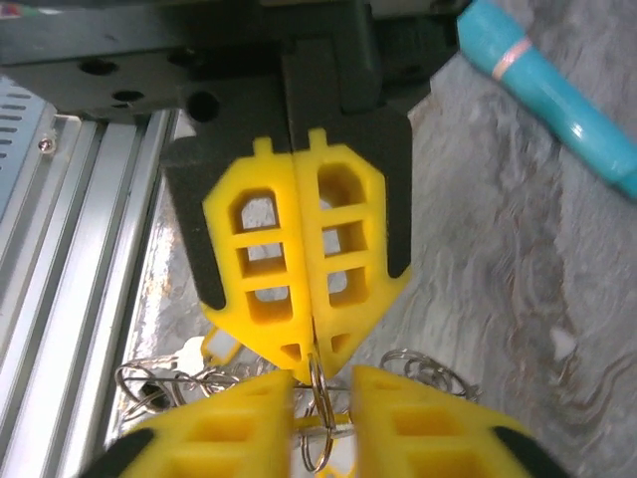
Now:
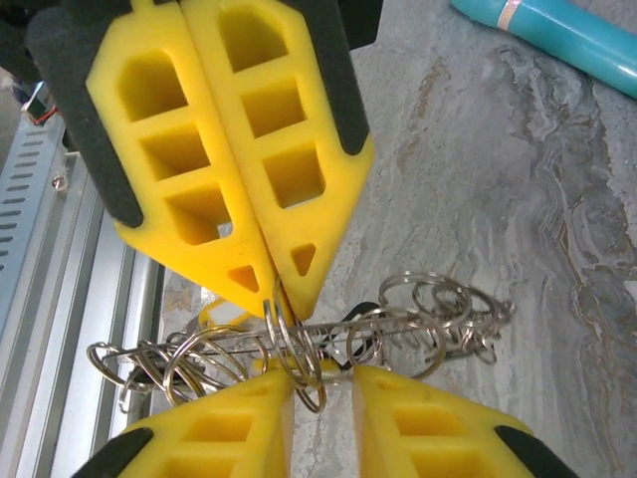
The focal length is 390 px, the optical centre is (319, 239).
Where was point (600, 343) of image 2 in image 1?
[522, 378]
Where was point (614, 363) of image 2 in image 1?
[529, 397]
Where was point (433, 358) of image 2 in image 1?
hidden
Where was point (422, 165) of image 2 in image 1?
hidden
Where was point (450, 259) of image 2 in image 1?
[412, 287]
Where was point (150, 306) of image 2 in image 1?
[130, 287]
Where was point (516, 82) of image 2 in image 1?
[497, 131]
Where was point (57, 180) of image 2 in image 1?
[44, 143]
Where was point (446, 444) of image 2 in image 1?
on the gripper
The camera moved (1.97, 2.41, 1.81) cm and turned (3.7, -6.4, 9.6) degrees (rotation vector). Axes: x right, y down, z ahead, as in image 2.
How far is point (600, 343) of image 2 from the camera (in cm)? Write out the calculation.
Same point in image 1: (522, 378)
Lens distortion: small
Corrected for the turn = (522, 378) rotated by (-3.7, 6.4, -9.6) degrees = (612, 375)
Parallax in y = 375 - 343 = 32 px
Pixels from centre = 375 - 239 = 136 px
Depth = (focal length · move down - pixels from centre · move ahead) / parallax = (390 · 2.41 - 136 · 1.81) / 32 = (939.9 - 246.16) / 32 = 693.74 / 32 = 21.7 cm
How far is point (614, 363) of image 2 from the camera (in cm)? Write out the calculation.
Same point in image 1: (529, 397)
Lens distortion: small
Corrected for the turn = (529, 397) rotated by (-3.7, 6.4, -9.6) degrees = (625, 395)
Parallax in y = 395 - 363 = 32 px
Pixels from centre = 395 - 239 = 156 px
Depth = (focal length · move down - pixels from centre · move ahead) / parallax = (390 · 2.41 - 156 · 1.81) / 32 = (939.9 - 282.36) / 32 = 657.54 / 32 = 20.5 cm
